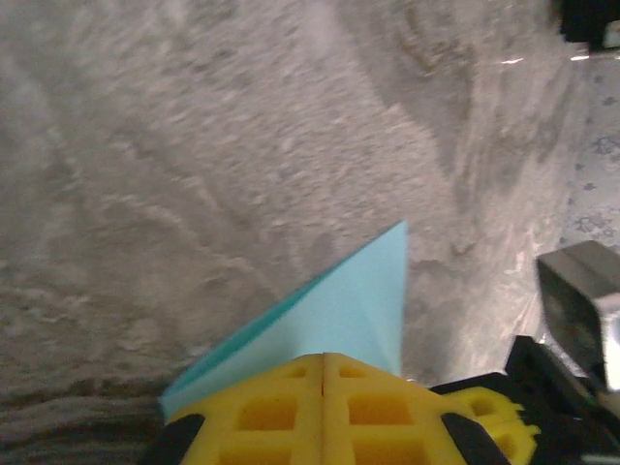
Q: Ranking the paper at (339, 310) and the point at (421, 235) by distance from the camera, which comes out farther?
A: point at (421, 235)
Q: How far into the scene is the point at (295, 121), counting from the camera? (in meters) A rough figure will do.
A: 0.09
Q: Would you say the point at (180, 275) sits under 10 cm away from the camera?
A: yes
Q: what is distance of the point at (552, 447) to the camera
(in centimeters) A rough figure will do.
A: 14
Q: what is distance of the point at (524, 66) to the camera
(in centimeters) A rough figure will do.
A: 21
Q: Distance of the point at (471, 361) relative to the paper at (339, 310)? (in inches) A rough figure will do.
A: 8
